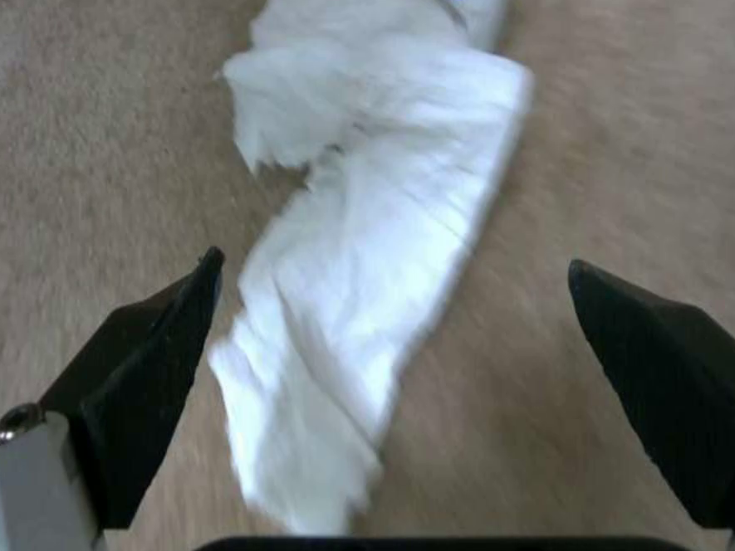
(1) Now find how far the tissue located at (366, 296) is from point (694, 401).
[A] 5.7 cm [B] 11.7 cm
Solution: B
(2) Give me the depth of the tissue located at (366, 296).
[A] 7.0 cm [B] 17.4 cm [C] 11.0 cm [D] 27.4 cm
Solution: B
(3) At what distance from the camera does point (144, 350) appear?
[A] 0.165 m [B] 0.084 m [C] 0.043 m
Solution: B
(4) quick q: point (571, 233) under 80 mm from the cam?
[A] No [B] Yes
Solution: A
